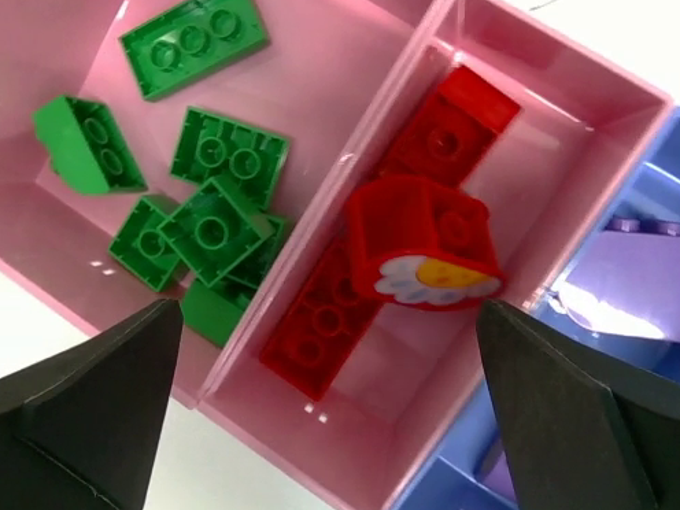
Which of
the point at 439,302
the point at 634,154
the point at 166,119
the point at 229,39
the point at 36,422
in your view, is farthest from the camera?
the point at 166,119

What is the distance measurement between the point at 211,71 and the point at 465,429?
0.199 metres

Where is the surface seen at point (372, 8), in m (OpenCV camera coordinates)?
(0.014, -0.109, 0.234)

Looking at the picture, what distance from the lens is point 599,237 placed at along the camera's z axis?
19.5cm

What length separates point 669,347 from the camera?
22.3cm

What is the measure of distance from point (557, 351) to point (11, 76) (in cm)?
23.3

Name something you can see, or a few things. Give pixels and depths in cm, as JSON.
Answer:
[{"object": "narrow pink bin", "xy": [575, 117], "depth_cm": 22.2}]

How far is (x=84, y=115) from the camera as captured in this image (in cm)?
24.2

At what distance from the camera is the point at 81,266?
22.7cm

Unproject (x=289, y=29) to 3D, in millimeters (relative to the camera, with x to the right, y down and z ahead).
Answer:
(-23, -103, 242)

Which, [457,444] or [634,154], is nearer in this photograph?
[634,154]

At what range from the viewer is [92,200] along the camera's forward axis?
0.875ft

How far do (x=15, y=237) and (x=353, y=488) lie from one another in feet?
0.540

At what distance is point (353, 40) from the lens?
23.7 cm

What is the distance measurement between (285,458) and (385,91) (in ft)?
0.417

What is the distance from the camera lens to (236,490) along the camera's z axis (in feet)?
0.892

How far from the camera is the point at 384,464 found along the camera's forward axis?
217mm

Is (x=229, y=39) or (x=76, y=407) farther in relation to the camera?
(x=229, y=39)
